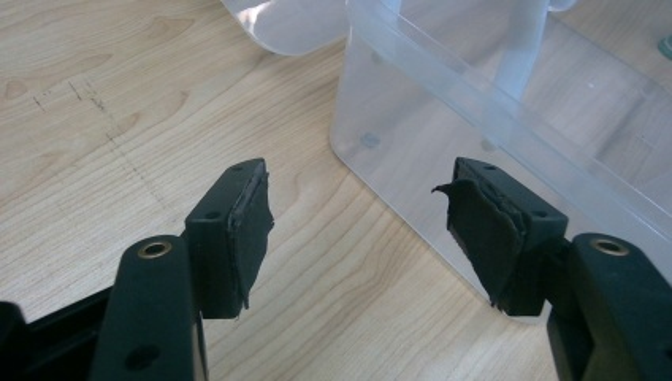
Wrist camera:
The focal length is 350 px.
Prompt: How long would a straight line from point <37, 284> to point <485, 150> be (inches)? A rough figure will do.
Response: 8 inches

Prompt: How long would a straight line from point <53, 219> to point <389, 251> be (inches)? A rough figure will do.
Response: 7 inches

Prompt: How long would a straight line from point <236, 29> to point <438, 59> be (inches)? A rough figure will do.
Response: 8 inches

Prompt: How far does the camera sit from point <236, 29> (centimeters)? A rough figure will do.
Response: 27 centimeters

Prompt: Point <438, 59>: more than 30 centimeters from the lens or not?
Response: No

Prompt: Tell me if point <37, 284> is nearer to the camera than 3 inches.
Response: No

